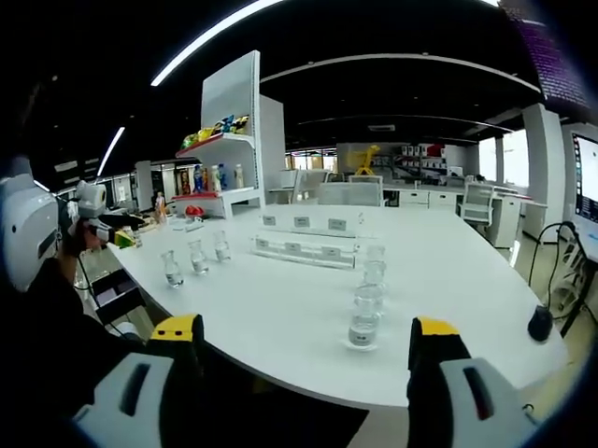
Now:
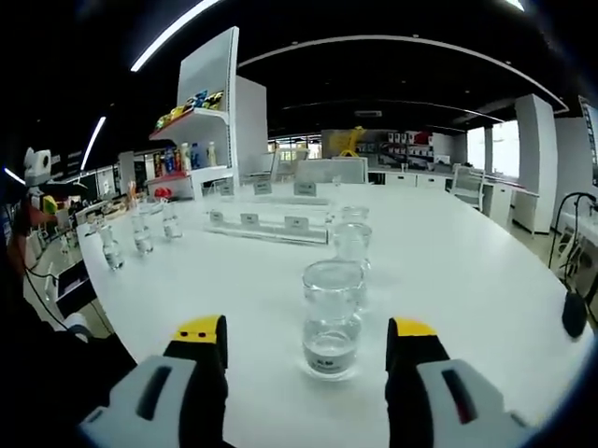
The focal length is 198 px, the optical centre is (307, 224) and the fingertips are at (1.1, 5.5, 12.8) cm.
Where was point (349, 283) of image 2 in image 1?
[374, 297]
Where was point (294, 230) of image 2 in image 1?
[329, 256]
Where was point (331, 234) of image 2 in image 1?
[357, 261]
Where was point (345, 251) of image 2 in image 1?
[370, 277]
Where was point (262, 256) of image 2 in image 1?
[306, 276]
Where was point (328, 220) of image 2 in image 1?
[355, 250]
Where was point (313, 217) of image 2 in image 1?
[343, 246]
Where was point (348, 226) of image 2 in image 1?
[372, 263]
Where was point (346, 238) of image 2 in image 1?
[371, 271]
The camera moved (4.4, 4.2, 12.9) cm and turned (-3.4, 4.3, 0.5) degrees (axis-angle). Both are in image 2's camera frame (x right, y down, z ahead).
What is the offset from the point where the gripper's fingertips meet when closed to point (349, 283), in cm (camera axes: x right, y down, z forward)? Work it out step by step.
Same point in image 1: (374, 297)
Lens distortion: small
Without the rotation = (374, 297) rotated by (3.4, -4.3, -0.5) degrees = (357, 282)
Parallax in x = 357 - 349 = 8 px, too small to triangulate
Depth: about 11.1 cm
Right of the camera: about 2.5 cm
Down from the camera: about 3.4 cm
Offset = (right, down, depth) - fingertips = (2.5, 3.4, 11.1) - (1.1, 5.5, 12.8) = (1.4, -2.1, -1.7) cm
If I closed now, would that point be between the fingertips? no
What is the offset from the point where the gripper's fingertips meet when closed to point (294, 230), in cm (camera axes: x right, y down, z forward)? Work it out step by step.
Same point in image 1: (329, 256)
Lens distortion: small
Without the rotation = (329, 256) rotated by (3.4, -4.3, -0.5) degrees = (314, 244)
Parallax in x = 314 - 294 = 20 px
Pixels from centre = 314 - 307 = 7 px
Depth = (focal length * move right - pixels from centre * move ahead) / parallax = (198 * 4.4 - 7 * 12.9) / 20 = (871.2 - 90.3) / 20 = 780.9 / 20 = 39.0 cm
Right of the camera: about -2.5 cm
Down from the camera: about 1.0 cm
Offset = (right, down, depth) - fingertips = (-2.5, 1.0, 39.0) - (1.1, 5.5, 12.8) = (-3.6, -4.5, 26.2) cm
If I closed now, would that point be between the fingertips? no
